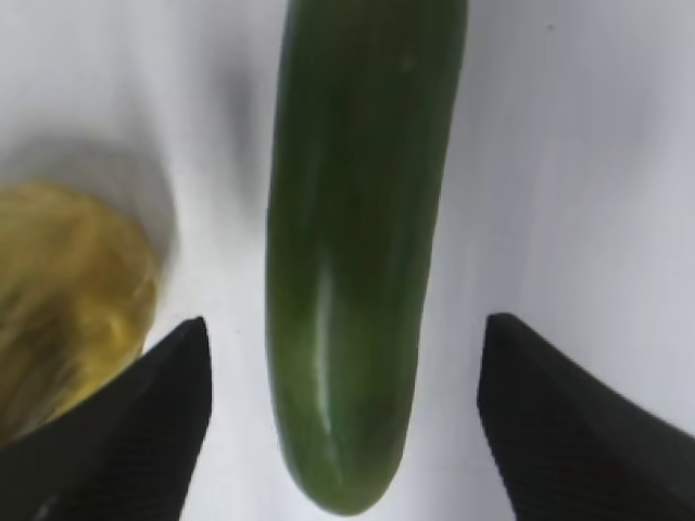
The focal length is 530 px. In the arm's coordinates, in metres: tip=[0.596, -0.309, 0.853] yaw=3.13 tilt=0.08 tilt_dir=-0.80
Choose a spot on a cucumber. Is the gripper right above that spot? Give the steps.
Cucumber: at (349, 271)
Spot straight below the gripper: (347, 318)
Offset right in the picture ~ 0.001 m
Offset up in the picture ~ 0.012 m
Picture right, in the arm's axes = (cos(yaw), sin(yaw)) = (cos(3.13), sin(3.13)) = (-1.000, 0.012)
Picture up, in the arm's axes = (-sin(yaw), cos(yaw)) = (-0.012, -1.000)
Move = offset right * picture right + offset up * picture up = 0.001 * (-1.000, 0.012) + 0.012 * (-0.012, -1.000) = (-0.001, -0.012) m
New position = tip + move = (0.596, -0.309) + (-0.001, -0.012) = (0.595, -0.321) m
Length of the move = sqrt((-0.001)**2 + (-0.012)**2) = 0.012 m
Lined up (within 0.02 m)? 0.012 < 0.02, so yes
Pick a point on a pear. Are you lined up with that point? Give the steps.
Pear: at (64, 293)
Spot straight below the gripper: (347, 318)
Offset right in the picture ~ -0.064 m
Offset up in the picture ~ 0.010 m
Picture right, in the arm's axes = (cos(yaw), sin(yaw)) = (cos(3.13), sin(3.13)) = (-1.000, 0.012)
Picture up, in the arm's axes = (-sin(yaw), cos(yaw)) = (-0.012, -1.000)
Move = offset right * picture right + offset up * picture up = -0.064 * (-1.000, 0.012) + 0.010 * (-0.012, -1.000) = (0.064, -0.011) m
New position = tip + move = (0.596, -0.309) + (0.064, -0.011) = (0.660, -0.320) m
Length of the move = sqrt(0.064**2 + (-0.011)**2) = 0.065 m
Lined up (within 0.02 m)? 0.065 >= 0.02, so no
